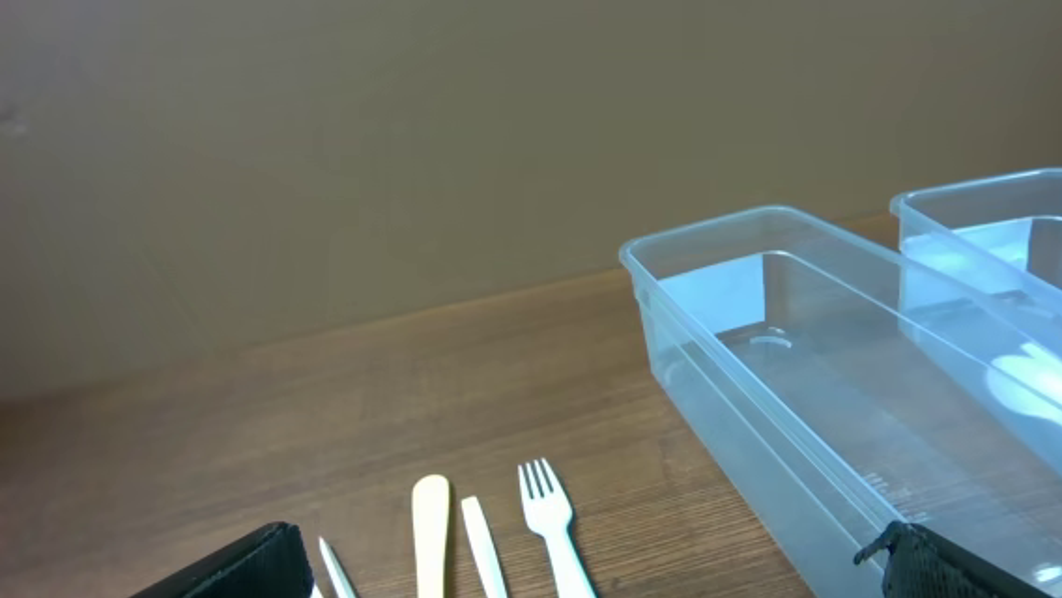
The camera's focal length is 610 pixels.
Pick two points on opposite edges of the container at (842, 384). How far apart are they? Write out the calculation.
Real size ≈ 15.8 cm
Opposite edges: (791, 560), (1021, 327)
Size in the image = sqrt((1021 - 791)^2 + (560 - 327)^2) = 327 px
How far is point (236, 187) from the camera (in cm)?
53.2
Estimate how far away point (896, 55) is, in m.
0.575
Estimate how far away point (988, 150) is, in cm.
64.6
